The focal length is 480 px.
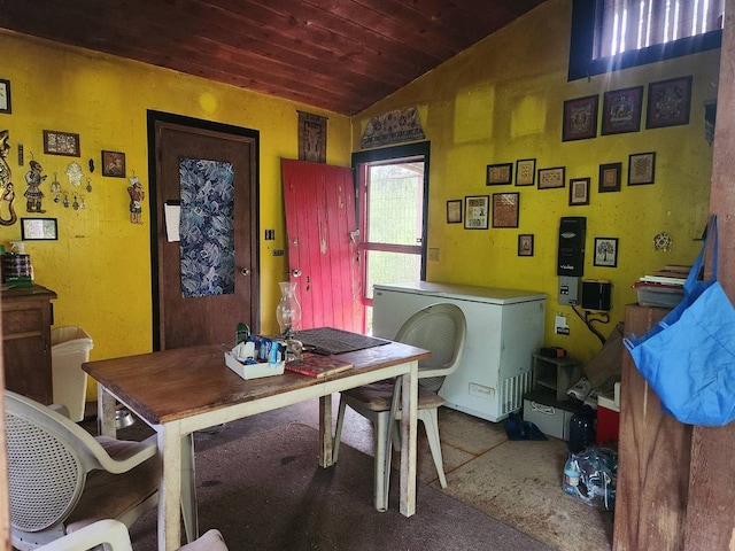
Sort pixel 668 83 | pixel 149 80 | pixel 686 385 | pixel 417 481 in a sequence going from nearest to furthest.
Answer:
pixel 686 385, pixel 417 481, pixel 668 83, pixel 149 80

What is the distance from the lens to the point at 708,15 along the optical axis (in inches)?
109

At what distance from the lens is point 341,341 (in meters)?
2.22

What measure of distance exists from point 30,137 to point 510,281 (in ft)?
11.2

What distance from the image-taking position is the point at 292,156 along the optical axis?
441 centimetres

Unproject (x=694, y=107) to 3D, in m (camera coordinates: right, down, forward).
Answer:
(1.90, -0.98, 2.80)

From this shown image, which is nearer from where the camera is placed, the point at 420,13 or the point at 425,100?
the point at 420,13

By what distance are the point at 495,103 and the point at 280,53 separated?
1.66 metres

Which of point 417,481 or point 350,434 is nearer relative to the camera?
point 417,481

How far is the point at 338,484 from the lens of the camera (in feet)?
7.85

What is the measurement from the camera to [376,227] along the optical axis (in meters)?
4.79

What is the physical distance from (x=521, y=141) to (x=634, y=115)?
0.76 meters

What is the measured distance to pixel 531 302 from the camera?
332cm

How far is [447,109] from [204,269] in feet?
7.87

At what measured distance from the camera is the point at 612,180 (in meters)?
3.14

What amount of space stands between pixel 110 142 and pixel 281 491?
2634mm

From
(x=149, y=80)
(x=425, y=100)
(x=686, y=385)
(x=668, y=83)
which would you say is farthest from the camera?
(x=425, y=100)

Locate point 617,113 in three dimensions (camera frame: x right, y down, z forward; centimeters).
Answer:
(161, -105, 311)

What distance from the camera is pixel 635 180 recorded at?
3053mm

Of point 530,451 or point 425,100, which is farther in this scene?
point 425,100

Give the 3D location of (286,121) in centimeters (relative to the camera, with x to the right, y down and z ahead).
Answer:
(-73, -139, 434)

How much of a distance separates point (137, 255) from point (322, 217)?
1650 mm

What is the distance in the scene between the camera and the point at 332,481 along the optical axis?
242cm
